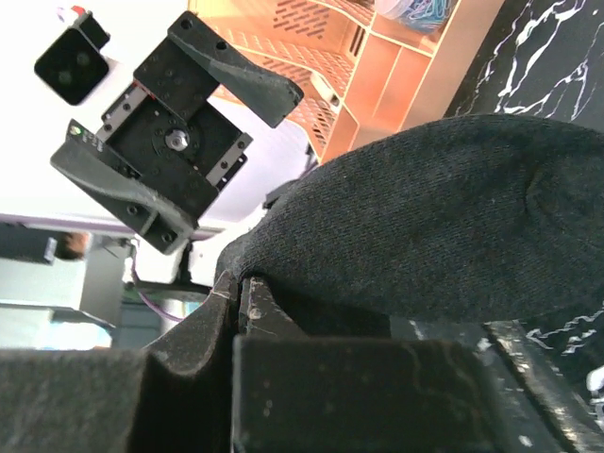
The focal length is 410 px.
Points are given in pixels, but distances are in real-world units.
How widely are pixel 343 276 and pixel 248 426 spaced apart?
118 mm

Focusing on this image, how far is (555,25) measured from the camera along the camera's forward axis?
337 millimetres

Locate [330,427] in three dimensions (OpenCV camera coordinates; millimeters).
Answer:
(2, 15, 30)

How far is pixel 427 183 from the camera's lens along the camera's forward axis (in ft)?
0.489

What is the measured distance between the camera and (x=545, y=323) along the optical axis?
12.36 inches

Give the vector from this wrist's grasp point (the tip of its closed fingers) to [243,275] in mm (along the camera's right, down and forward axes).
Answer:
(2, -3, -15)

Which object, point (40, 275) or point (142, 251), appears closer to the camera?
point (142, 251)

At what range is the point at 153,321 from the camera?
8.547ft

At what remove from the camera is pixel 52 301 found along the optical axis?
2.726 metres

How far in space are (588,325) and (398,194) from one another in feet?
0.723

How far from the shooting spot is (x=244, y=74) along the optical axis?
250 mm

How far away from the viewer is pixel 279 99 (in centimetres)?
24.7

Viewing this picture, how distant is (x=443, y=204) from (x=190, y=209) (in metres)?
0.188

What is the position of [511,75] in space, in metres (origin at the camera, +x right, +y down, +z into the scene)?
(0.180, -0.132, 0.372)

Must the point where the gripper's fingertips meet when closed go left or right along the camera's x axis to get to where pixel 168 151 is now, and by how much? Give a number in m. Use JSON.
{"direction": "left", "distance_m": 0.074}

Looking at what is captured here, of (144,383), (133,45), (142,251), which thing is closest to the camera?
(144,383)

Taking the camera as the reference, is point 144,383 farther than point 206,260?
No

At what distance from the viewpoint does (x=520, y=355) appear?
33.0cm

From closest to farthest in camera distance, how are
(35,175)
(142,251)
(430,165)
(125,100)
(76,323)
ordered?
(430,165)
(125,100)
(142,251)
(35,175)
(76,323)

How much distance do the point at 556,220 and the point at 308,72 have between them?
599 mm

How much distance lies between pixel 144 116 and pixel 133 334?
8.351ft

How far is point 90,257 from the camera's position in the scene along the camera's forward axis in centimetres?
93.7

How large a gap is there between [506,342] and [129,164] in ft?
1.064

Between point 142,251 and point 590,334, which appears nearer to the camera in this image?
point 590,334

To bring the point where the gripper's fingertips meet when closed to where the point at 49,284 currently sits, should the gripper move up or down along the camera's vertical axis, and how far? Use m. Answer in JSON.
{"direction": "down", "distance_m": 0.401}

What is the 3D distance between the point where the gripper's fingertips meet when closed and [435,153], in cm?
8.3

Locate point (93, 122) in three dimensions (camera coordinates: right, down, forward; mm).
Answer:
(-158, -79, 296)
